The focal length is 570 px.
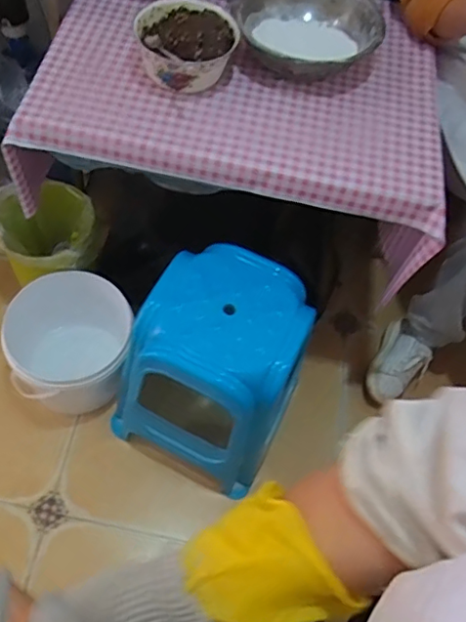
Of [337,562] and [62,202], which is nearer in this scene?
[337,562]

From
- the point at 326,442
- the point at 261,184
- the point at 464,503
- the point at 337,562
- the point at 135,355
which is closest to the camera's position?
the point at 464,503

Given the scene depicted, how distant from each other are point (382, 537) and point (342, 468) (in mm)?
44

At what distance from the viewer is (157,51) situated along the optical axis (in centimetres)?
92.3

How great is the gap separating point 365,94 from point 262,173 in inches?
11.91

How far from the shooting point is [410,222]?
0.94 metres

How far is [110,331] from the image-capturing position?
4.134ft

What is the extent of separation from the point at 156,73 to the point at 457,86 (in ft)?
2.00

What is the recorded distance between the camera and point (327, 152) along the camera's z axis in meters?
0.94

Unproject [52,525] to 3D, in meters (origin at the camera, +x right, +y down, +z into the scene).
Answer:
(-0.378, 0.447, 1.186)

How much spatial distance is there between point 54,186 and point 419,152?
0.79m

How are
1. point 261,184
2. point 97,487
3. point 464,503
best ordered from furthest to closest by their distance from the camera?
point 97,487 > point 261,184 > point 464,503

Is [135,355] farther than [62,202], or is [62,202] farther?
[62,202]

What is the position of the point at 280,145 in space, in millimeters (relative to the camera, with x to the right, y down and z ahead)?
(79, -276, 943)

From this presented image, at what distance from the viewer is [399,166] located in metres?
0.95

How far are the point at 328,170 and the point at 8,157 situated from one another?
0.54 meters

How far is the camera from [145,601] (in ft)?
1.24

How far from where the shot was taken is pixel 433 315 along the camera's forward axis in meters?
1.30

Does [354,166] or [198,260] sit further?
[198,260]

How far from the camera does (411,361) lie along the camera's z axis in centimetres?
137.9

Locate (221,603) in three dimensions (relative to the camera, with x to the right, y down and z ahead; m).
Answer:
(-0.008, 0.182, 0.364)

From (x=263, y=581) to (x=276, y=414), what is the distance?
80.0 centimetres

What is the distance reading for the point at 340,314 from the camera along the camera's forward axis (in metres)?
1.57
